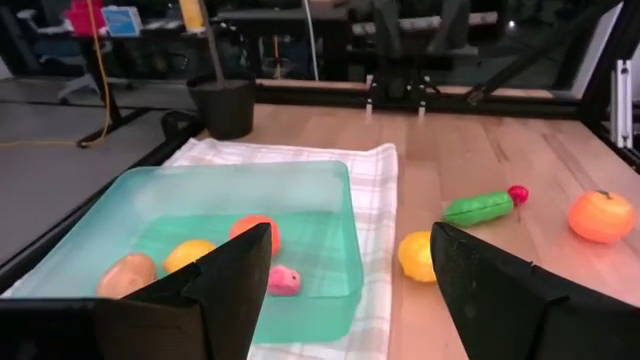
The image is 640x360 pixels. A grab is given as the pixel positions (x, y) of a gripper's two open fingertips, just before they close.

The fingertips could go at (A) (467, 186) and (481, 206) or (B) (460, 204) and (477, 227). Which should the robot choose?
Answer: B

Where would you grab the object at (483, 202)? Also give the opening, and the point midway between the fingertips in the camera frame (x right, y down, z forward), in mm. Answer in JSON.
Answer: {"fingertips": [[463, 195], [515, 231]], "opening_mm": 76, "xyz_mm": [196, 34, 384]}

